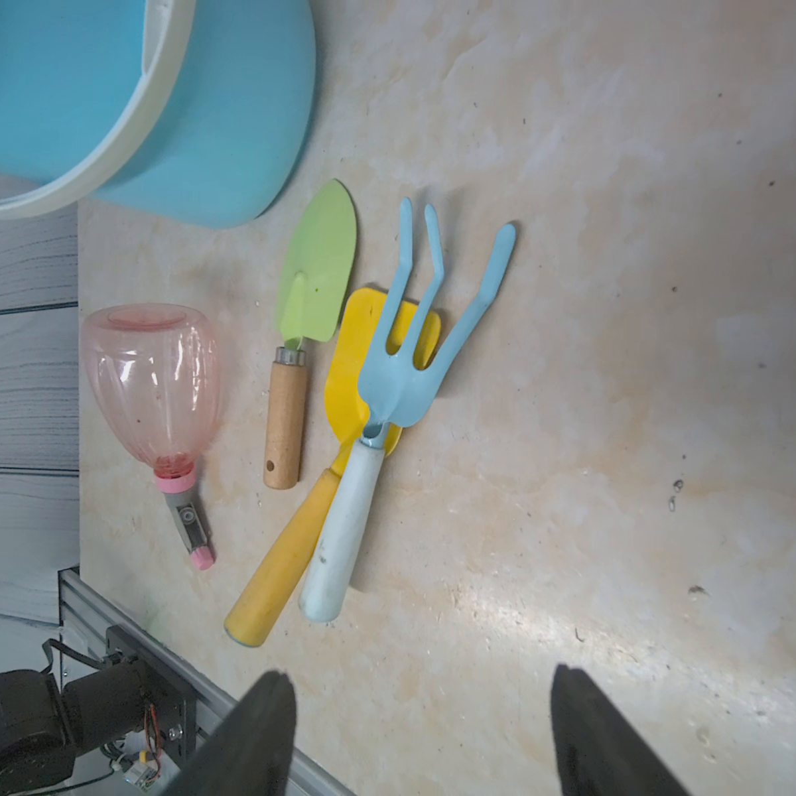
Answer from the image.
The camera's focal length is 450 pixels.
1. Up or down in my own frame, to aim at the light-blue bucket near (147,103)?
[a] down
[b] up
b
2. From the wrist camera view, is the pink translucent spray bottle near (147,346) on the gripper's left side?
[a] Yes
[b] No
a
3. After a 80 millimetres push forward along its pointing axis, is the end effector still shy of the light-blue bucket near (147,103)?
[a] Yes
[b] No
a
4. How far past the fingertips, in the pointing direction, is the pink translucent spray bottle near (147,346)?
[a] 226 millimetres
[b] 484 millimetres
a
5. The light-blue bucket near (147,103) sits on which side of the fingers, left or right?
[a] left
[b] right
a
